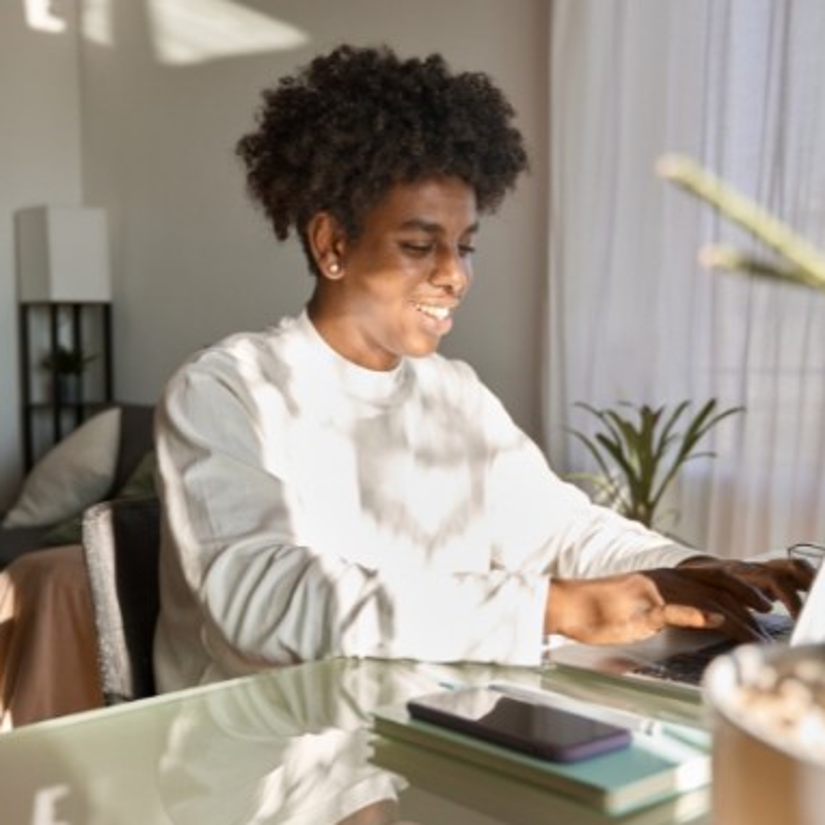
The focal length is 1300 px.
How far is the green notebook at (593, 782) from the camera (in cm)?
79.9
